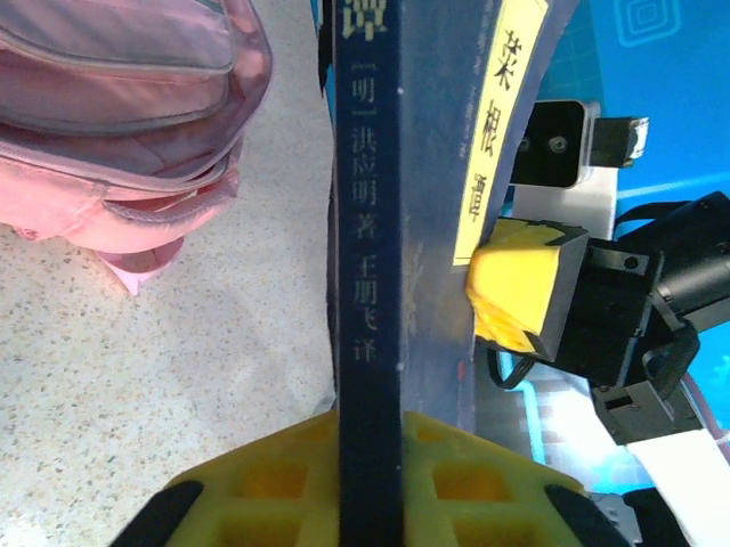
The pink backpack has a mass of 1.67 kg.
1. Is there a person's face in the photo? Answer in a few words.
No, there isn't
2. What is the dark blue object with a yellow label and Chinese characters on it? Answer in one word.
Book
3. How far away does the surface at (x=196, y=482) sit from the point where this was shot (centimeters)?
6.3 centimeters.
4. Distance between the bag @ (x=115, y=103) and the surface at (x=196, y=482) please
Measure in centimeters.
26.2 centimeters.
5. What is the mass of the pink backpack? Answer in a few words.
1.67 kg
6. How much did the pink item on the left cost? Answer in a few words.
Can't tell from the photo
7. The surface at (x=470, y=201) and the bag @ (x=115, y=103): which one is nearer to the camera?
The surface at (x=470, y=201).
